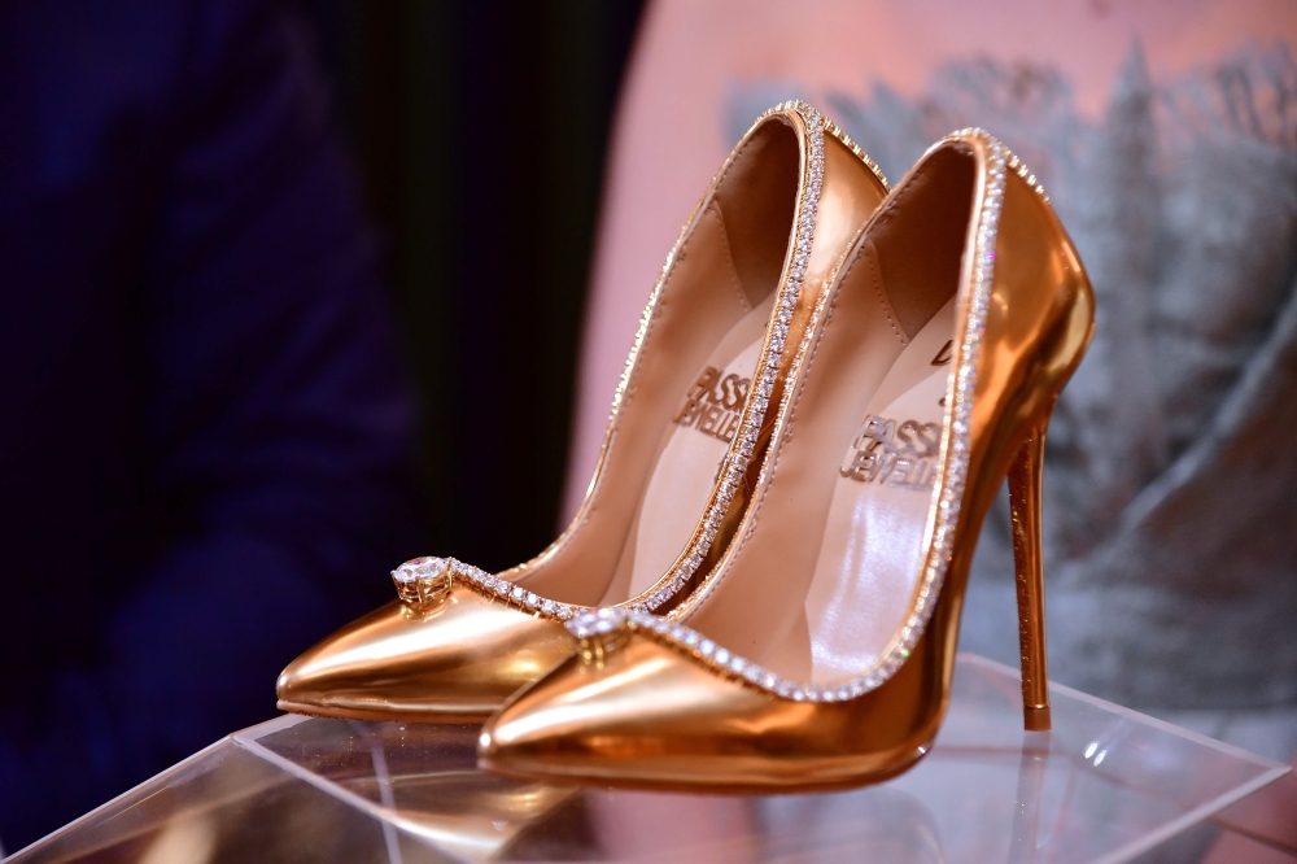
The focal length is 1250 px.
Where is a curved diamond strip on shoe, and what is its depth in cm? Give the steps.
Location: (946, 471)
Opposite edges: (782, 697), (1031, 175)
Size in the image = √((1031 - 782)² + (697 - 175)²) = 578 px
Actual size ≈ 14.2 cm
Depth = focal length · actual size / size in the image = 1250 · 14.2 / 578 = 30.7 cm
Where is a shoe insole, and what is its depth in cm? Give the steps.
Location: (881, 510)
Opposite edges: (834, 679), (951, 300)
Size in the image = √((951 - 834)² + (679 - 300)²) = 397 px
Actual size ≈ 11.7 cm
Depth = focal length · actual size / size in the image = 1250 · 11.7 / 397 = 36.8 cm
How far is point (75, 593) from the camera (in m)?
0.484
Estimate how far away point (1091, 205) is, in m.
0.449
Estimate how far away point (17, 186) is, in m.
0.443
